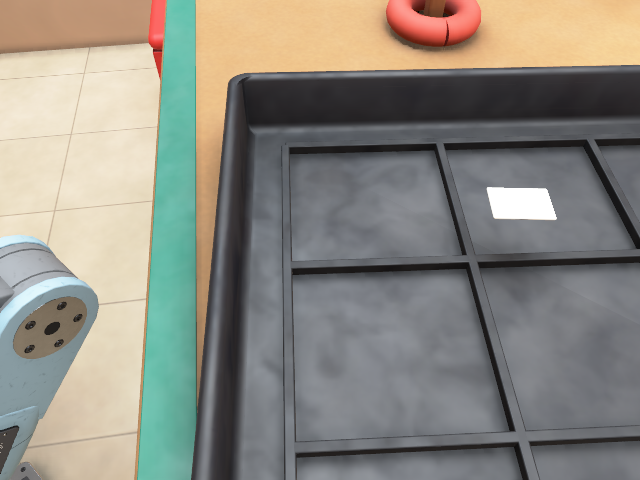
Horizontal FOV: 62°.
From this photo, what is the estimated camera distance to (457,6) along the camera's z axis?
52.0 centimetres

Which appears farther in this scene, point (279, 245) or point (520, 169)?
point (520, 169)

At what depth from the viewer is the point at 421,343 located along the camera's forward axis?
30.6cm

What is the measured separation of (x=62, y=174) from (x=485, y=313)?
139.7 centimetres

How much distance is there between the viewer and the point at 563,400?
11.24 inches

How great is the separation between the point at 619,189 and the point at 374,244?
7.03 inches

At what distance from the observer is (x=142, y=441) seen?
0.911ft

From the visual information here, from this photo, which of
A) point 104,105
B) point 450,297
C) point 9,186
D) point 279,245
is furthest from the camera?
point 104,105

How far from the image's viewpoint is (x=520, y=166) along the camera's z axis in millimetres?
397

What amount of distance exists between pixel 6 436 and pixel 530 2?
2.691 ft

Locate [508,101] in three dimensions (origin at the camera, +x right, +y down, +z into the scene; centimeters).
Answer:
(14.7, -10.8, 41.1)

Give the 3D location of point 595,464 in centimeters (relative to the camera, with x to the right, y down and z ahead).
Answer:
(13.8, 11.3, 26.5)

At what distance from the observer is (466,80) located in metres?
0.393

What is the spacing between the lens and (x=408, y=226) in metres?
0.360

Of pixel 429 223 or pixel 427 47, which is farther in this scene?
pixel 427 47

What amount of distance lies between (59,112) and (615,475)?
1.702 metres

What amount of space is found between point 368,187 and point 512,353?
0.492 ft

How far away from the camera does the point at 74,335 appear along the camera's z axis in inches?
27.21

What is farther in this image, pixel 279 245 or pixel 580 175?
pixel 580 175

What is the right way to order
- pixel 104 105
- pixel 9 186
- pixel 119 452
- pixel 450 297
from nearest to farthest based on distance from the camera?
pixel 450 297
pixel 119 452
pixel 9 186
pixel 104 105

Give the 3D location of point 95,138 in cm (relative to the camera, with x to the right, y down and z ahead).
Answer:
(-64.8, -29.3, 152.4)

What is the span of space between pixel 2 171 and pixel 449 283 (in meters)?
1.472

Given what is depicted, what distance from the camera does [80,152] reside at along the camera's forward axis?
148.7 centimetres
